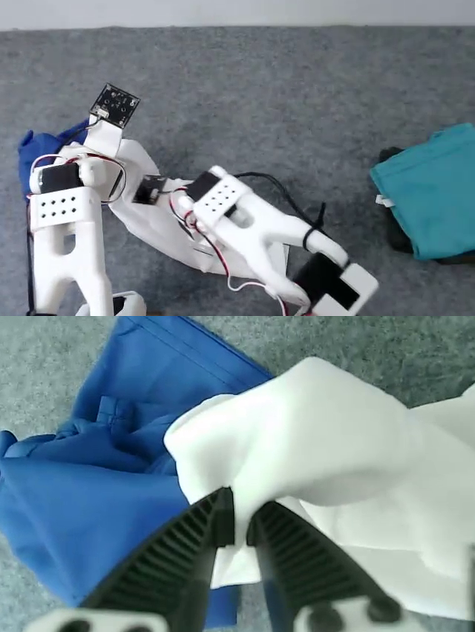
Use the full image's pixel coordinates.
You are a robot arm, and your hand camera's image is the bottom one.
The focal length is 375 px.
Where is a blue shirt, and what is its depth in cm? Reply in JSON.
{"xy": [94, 476], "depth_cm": 16.2}
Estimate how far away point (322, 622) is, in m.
0.072
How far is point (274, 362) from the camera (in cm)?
21.7
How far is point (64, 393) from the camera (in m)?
0.257
